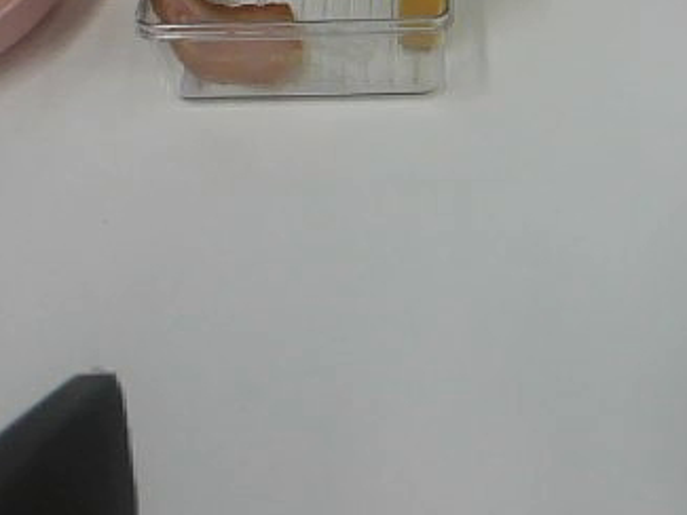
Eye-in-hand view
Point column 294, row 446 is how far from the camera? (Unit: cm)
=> 37.8 cm
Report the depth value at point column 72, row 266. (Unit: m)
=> 0.432 m
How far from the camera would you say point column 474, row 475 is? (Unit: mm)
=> 364 mm
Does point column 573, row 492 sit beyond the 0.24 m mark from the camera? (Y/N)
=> Y
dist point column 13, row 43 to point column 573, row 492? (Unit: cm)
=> 31.9 cm
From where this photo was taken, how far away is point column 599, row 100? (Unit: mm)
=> 457 mm
